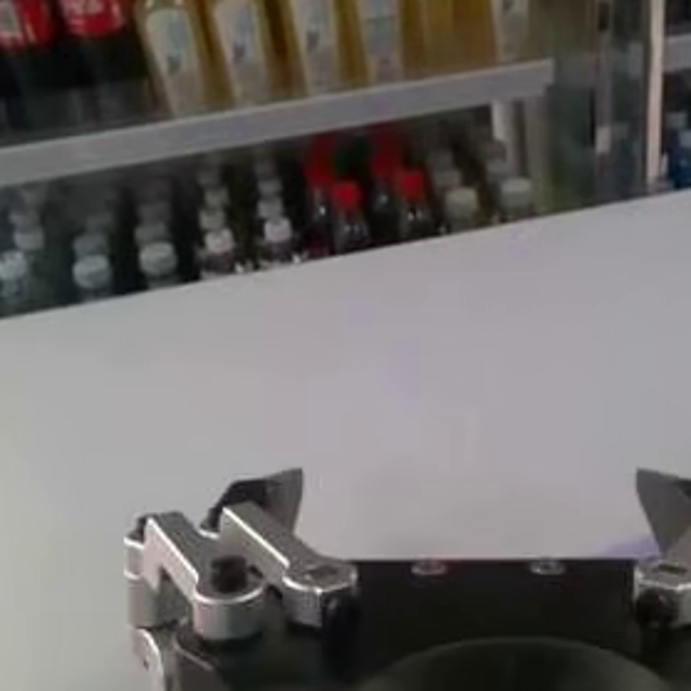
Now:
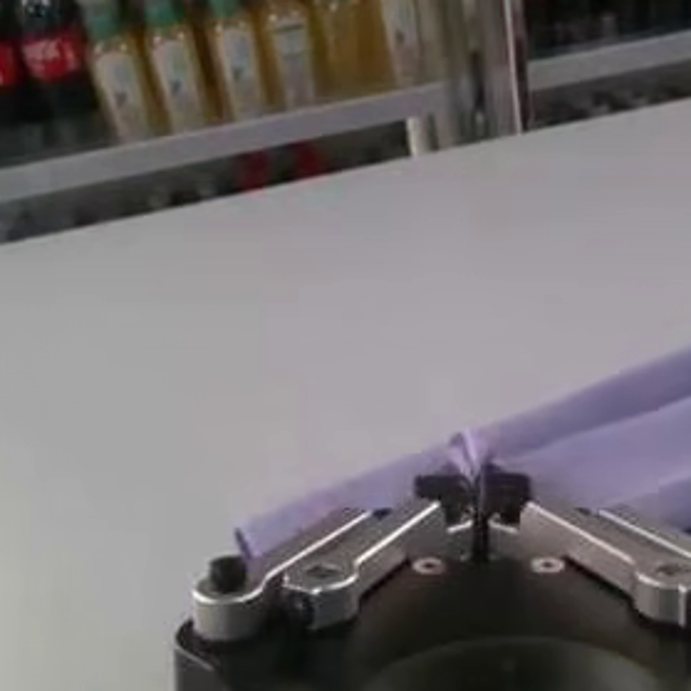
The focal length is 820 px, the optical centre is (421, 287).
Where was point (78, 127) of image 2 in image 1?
[122, 95]
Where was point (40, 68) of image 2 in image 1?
[80, 24]
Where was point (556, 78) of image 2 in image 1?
[688, 58]
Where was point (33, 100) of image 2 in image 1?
[71, 62]
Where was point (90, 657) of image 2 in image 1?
out of view
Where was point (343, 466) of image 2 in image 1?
out of view
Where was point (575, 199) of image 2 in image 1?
out of view
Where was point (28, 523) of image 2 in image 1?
out of view
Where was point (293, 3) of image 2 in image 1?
out of view
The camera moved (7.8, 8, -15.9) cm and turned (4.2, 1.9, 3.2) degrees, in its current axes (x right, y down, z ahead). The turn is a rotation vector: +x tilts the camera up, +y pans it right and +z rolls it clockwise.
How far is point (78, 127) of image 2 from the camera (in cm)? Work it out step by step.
Same point in image 1: (122, 95)
Lens distortion: small
Corrected for the turn = (122, 95) rotated by (-4.2, -1.9, -3.2) degrees = (87, 173)
Disparity in y = 173 - 127 = 46 px
Pixels from centre = 173 - 287 = -114 px
Depth = (focal length * move down - pixels from centre * move ahead) / disparity = (820 * 8 - (-114) * (-15.9)) / 46 = (6560 - 1812.6) / 46 = 4747.4 / 46 = 103.2 cm
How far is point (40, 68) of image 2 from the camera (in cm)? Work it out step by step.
Same point in image 1: (80, 24)
Lens distortion: small
Corrected for the turn = (80, 24) rotated by (-4.2, -1.9, -3.2) degrees = (42, 105)
Disparity in y = 105 - 68 = 37 px
Pixels from centre = 105 - 287 = -182 px
Depth = (focal length * move down - pixels from centre * move ahead) / disparity = (820 * 8 - (-182) * (-15.9)) / 37 = (6560 - 2893.8) / 37 = 3666.2 / 37 = 99.1 cm
